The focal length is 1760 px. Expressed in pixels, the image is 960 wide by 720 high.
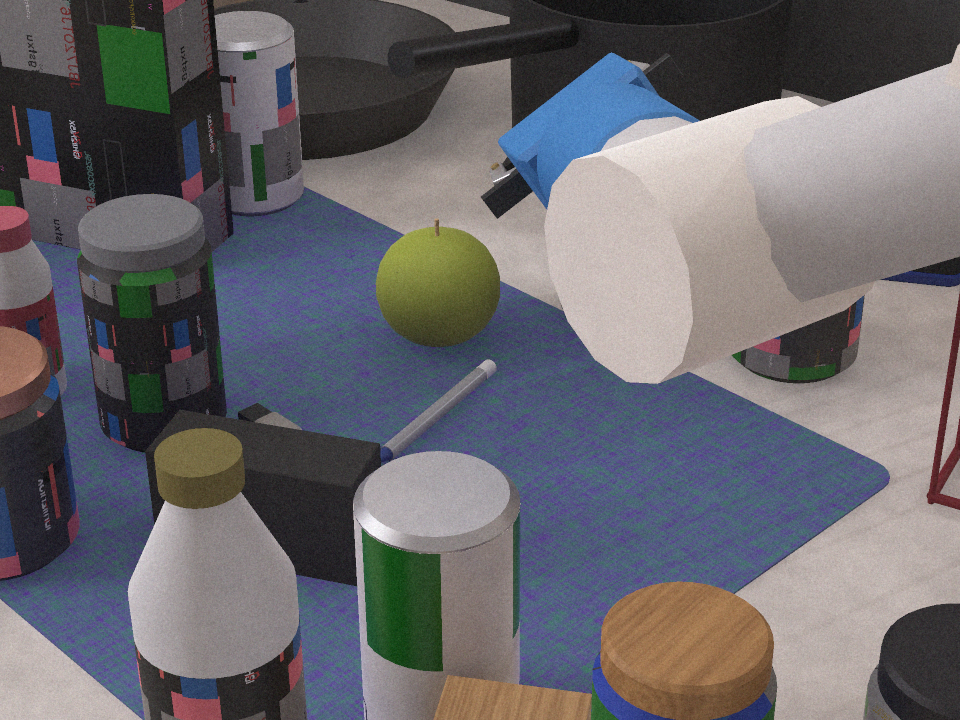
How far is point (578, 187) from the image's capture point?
67.2 cm

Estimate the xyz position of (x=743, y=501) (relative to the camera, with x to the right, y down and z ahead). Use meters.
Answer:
(0.134, 0.072, 0.895)

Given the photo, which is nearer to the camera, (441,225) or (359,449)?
(359,449)

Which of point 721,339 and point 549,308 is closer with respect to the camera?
point 721,339

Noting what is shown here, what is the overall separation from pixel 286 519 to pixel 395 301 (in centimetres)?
20.3

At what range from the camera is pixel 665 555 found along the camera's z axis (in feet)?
2.81

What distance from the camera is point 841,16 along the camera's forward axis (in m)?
1.30

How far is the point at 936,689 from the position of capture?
0.56m

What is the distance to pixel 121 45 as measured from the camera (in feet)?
3.42

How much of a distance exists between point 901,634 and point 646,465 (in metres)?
0.35

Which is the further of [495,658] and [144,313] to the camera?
[144,313]

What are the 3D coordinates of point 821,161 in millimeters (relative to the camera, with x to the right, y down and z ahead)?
(124, -72, 638)

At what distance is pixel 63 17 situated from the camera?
3.443ft

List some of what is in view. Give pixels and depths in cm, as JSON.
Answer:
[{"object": "bottle", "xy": [214, 595], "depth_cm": 60.6}]

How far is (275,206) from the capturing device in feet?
3.85

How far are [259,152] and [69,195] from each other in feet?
0.41

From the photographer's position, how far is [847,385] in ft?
3.25

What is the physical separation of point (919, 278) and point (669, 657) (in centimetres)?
57.6
